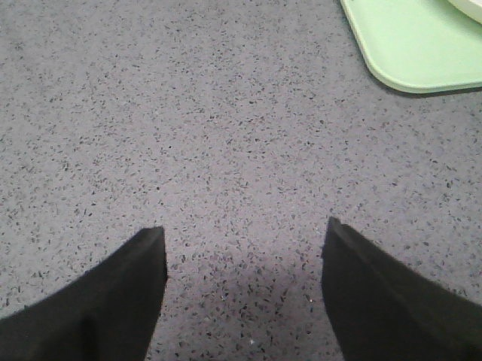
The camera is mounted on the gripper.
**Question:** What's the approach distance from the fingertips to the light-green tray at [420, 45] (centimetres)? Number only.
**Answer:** 21.6

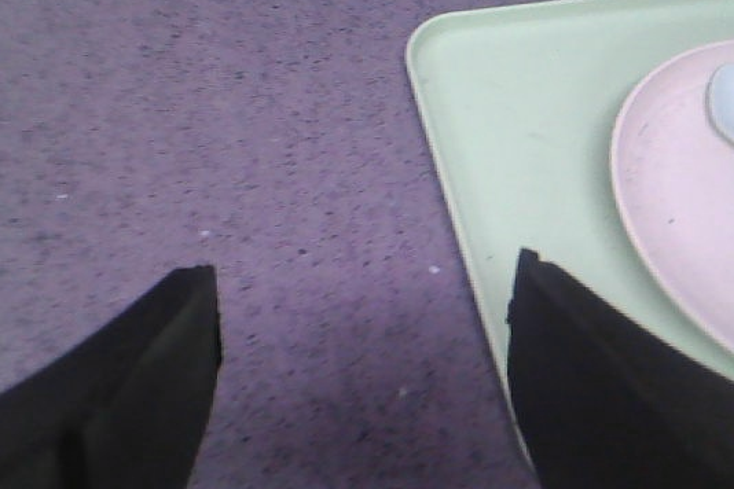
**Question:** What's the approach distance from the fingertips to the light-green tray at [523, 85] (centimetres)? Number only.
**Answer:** 26.9

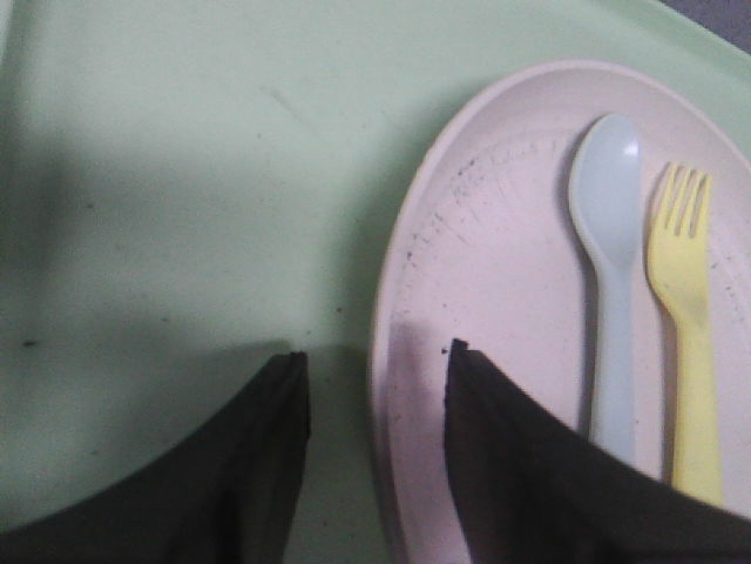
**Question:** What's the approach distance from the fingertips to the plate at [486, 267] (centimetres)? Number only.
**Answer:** 5.2

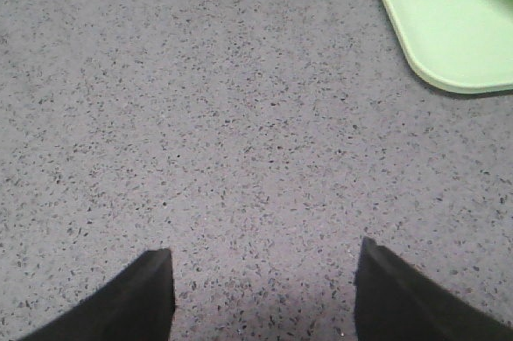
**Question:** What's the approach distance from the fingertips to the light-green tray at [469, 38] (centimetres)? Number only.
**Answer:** 21.6

